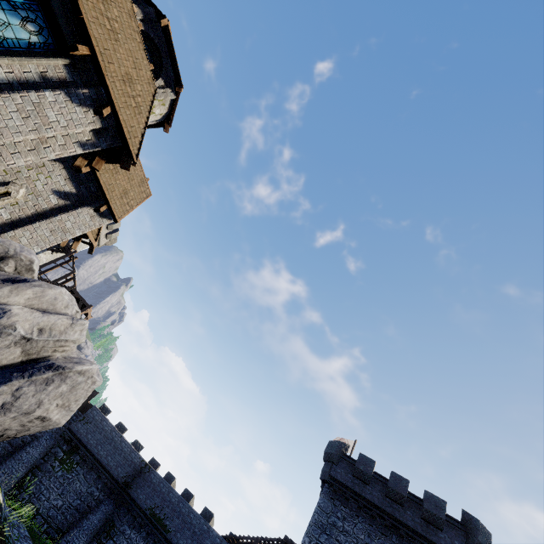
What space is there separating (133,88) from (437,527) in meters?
30.7

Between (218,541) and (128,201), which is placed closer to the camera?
(128,201)

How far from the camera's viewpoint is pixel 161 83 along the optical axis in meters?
13.3

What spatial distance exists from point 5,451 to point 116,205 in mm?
27763

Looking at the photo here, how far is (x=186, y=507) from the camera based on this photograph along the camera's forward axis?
2462 centimetres

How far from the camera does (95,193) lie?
11305 millimetres

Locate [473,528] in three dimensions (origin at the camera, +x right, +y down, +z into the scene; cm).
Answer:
(1386, 1767, 1875)

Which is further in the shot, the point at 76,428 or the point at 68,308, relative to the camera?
the point at 76,428

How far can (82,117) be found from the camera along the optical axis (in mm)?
7727

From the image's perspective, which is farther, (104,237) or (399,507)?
(104,237)

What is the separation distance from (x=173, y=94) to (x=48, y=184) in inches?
304

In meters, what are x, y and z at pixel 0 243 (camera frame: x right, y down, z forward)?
(-6.40, -0.67, 6.41)

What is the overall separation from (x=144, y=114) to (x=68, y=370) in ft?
28.5

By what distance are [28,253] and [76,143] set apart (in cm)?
346

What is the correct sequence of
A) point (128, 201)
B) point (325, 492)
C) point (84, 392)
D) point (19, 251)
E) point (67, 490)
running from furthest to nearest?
point (67, 490), point (325, 492), point (128, 201), point (84, 392), point (19, 251)

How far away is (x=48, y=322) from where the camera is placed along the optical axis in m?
6.26

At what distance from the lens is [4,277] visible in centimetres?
625

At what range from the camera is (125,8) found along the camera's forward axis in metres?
9.14

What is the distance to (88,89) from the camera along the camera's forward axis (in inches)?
303

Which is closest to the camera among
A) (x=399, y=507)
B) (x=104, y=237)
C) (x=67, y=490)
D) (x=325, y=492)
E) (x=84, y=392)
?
(x=84, y=392)

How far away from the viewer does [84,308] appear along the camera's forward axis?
30.5 m

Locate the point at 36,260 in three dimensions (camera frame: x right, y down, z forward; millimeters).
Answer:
(-6111, -297, 7047)

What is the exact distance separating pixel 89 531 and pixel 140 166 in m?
30.7
